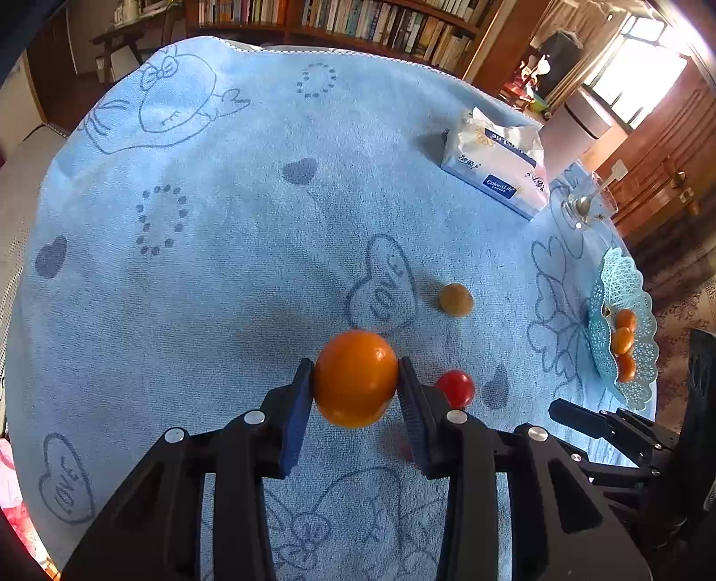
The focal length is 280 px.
How far away does the spot at pixel (366, 522) sit from the point where this was shot? ~14.2 centimetres
How far away does the spot at pixel (487, 433) sit from the point where this was shot? ~6.6 centimetres
How far away does the spot at pixel (407, 268) sit from the point where this was shot? ~21.3 centimetres
